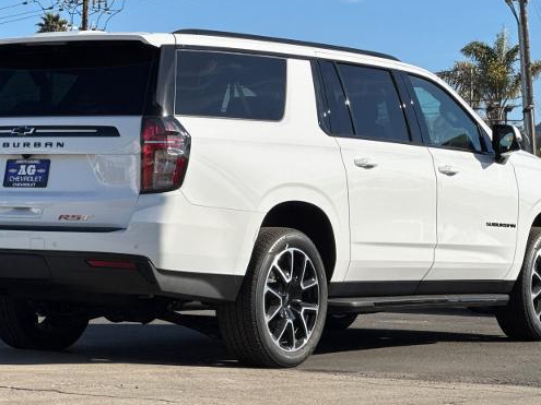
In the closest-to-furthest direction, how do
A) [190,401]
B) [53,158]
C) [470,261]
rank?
[190,401], [53,158], [470,261]

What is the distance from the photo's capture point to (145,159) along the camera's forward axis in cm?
688

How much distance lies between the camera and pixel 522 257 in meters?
9.68

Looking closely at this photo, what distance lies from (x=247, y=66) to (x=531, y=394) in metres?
2.60

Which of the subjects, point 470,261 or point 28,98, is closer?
point 28,98

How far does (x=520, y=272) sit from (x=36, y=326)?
3.77 meters

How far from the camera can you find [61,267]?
6971 millimetres

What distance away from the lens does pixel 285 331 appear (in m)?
7.58

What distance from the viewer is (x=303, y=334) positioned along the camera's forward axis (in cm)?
770

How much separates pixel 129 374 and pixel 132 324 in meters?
4.22

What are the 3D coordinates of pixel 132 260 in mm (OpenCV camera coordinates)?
(-753, 317, 6789)

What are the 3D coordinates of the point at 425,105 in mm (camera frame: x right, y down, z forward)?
(1121, -702, 8989)

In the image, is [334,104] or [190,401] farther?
[334,104]

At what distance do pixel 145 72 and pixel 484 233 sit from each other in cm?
321

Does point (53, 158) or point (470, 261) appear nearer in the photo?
point (53, 158)

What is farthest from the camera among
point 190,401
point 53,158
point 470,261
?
point 470,261

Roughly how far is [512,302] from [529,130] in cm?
3238

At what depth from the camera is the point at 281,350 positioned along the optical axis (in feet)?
24.5

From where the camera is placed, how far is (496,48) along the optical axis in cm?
4631

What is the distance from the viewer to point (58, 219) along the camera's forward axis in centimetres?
702

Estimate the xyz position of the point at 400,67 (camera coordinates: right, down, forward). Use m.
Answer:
(0.93, -0.97, 8.91)

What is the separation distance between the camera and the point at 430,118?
29.4 feet

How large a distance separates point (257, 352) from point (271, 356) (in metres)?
0.11
